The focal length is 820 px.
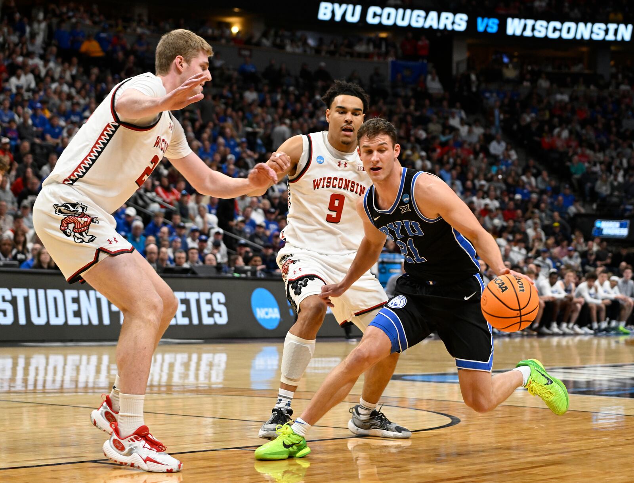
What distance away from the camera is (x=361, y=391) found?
841 centimetres

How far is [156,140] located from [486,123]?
29989 millimetres

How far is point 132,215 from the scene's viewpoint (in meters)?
16.8

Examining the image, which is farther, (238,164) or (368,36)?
(368,36)

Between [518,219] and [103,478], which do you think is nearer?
[103,478]

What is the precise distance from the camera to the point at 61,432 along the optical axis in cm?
550

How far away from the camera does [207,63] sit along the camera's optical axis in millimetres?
5008

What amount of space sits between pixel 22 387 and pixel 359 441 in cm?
410

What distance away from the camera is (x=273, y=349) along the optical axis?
539 inches

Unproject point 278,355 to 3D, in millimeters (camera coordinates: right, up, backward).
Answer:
(-585, -1720, -12492)

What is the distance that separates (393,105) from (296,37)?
15.7ft

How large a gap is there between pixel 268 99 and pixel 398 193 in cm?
2269

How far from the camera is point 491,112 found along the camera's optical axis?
33656 mm

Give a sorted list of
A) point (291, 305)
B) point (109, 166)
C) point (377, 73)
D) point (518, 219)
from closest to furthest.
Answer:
1. point (109, 166)
2. point (291, 305)
3. point (518, 219)
4. point (377, 73)

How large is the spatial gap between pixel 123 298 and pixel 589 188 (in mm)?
28287

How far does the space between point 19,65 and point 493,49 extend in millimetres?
24334

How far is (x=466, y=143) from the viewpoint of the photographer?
30.4 m

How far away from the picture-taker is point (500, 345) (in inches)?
618

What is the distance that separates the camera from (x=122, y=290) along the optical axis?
4586 mm

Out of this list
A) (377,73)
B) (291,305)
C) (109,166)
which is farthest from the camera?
(377,73)

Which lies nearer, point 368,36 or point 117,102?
point 117,102

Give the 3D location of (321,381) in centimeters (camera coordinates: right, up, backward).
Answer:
(5, -154, -912)

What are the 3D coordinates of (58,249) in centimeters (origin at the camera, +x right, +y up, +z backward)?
(-147, -4, -470)
